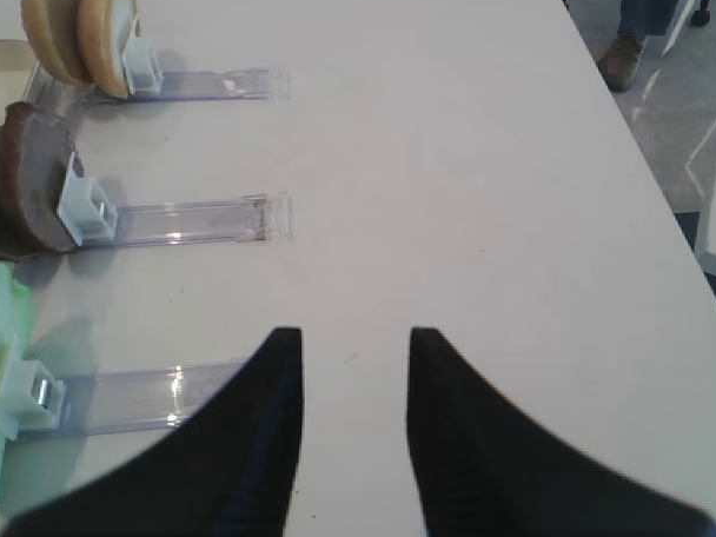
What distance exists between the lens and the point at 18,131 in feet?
1.025

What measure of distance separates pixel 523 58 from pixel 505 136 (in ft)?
0.340

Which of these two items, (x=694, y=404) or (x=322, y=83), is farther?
(x=322, y=83)

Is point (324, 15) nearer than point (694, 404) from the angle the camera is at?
No

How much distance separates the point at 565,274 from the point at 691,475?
5.15 inches

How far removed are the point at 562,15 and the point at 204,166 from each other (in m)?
0.370

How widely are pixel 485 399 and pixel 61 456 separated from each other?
0.293 metres

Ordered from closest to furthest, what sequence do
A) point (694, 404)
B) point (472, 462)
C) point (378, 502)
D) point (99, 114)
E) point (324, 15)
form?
point (472, 462), point (378, 502), point (694, 404), point (99, 114), point (324, 15)

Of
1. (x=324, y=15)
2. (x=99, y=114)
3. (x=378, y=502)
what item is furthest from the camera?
(x=324, y=15)

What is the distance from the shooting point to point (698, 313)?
0.361 meters

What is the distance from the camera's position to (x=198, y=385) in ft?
1.090

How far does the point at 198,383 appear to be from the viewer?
0.333 meters

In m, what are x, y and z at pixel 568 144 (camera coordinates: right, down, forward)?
(0.163, -0.096, 0.445)

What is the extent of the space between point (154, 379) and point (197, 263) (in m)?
0.082

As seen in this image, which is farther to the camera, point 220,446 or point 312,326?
point 312,326

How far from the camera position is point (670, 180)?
154.5 cm

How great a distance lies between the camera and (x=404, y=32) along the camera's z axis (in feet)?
1.738

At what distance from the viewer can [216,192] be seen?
16.33 inches

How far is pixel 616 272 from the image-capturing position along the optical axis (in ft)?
1.238

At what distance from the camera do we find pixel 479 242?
0.392m

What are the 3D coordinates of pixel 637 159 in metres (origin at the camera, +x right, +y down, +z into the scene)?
(0.210, -0.082, 0.433)

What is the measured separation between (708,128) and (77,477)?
186.5cm

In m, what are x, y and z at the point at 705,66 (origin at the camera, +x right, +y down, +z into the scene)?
(1.119, -0.650, 1.843)
